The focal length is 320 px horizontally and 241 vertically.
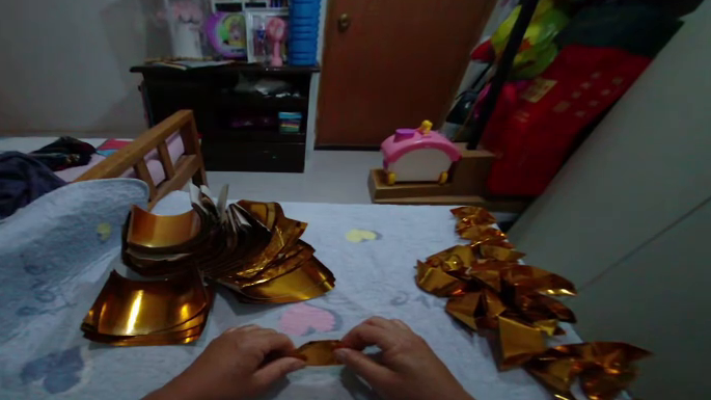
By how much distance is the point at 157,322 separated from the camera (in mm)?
284

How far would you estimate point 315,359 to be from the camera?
0.291 meters

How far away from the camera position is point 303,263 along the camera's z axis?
0.444 metres

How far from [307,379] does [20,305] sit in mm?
397

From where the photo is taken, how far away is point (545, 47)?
1.679 meters

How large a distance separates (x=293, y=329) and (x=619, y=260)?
933 mm

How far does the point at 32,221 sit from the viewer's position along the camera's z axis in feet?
1.202

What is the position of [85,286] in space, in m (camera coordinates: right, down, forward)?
(-0.445, 0.179, 0.426)

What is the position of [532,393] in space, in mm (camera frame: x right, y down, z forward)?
(178, 259, 328)

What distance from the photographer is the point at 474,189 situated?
4.406ft

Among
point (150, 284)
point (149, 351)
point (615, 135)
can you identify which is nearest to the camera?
point (149, 351)

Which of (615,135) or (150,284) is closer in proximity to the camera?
(150,284)

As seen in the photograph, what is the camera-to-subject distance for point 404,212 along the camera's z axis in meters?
0.672

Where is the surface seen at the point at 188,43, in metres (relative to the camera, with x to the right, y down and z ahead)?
(-0.888, -1.079, 1.809)

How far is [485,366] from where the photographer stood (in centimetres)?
34.8

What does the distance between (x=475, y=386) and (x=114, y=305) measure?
0.403 meters

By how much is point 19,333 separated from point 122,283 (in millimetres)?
171

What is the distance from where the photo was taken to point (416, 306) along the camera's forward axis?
419mm

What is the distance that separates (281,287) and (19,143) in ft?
4.127

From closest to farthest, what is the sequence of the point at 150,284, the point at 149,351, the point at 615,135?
1. the point at 149,351
2. the point at 150,284
3. the point at 615,135

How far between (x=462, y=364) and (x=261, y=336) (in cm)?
22.5

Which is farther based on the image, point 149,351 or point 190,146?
point 190,146
